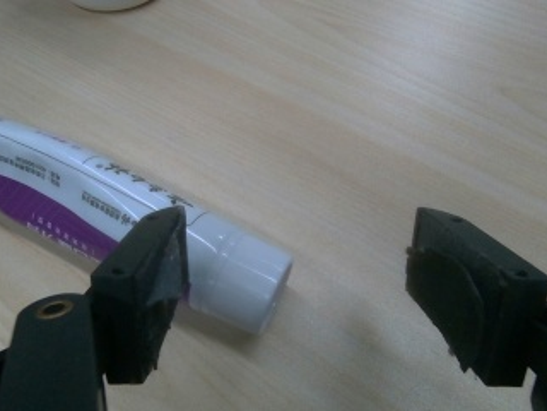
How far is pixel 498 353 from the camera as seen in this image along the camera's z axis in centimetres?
6.8

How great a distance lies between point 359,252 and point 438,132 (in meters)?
0.072

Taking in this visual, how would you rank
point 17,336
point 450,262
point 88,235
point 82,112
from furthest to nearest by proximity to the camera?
1. point 82,112
2. point 88,235
3. point 450,262
4. point 17,336

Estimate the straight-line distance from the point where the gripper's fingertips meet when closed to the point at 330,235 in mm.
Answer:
37

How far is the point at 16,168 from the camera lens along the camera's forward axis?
0.126m

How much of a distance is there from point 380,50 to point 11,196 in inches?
7.17

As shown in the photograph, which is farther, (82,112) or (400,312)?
(82,112)

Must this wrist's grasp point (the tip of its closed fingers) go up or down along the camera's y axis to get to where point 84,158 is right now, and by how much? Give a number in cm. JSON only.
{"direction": "up", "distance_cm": 2.2}

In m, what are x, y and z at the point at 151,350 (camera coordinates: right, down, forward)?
(-0.023, 0.027, 0.069)

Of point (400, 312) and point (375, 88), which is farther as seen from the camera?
point (375, 88)

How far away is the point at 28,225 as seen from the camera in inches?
5.19

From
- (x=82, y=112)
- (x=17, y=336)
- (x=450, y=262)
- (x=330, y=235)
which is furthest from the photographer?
(x=82, y=112)

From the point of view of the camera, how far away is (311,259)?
140mm

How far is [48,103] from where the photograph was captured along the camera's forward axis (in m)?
0.177

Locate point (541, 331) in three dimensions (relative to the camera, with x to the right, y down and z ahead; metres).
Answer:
(0.046, 0.022, 0.064)

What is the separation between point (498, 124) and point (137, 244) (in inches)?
6.69

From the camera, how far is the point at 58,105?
177 millimetres

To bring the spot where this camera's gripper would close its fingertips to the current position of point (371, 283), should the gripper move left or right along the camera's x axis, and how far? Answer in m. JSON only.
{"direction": "right", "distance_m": 0.030}

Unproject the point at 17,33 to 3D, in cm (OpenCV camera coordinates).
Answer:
(-14.3, -9.6, 20.3)

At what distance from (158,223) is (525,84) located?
19.3 cm

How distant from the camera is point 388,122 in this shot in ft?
0.566

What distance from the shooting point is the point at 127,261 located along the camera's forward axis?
0.068 m

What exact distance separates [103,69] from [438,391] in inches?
8.00

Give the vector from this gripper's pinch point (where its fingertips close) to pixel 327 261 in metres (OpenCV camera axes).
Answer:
(0.014, 0.014, 0.028)

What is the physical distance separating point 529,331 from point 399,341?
0.211 ft

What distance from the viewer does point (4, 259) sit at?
0.138 metres

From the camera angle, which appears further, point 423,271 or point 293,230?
point 293,230
